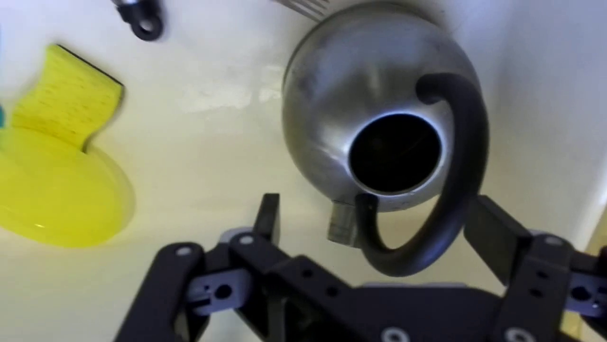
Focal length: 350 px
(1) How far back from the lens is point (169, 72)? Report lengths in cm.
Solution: 36.6 cm
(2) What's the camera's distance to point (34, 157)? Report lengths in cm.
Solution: 39.7 cm
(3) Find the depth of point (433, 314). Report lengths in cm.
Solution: 8.6 cm
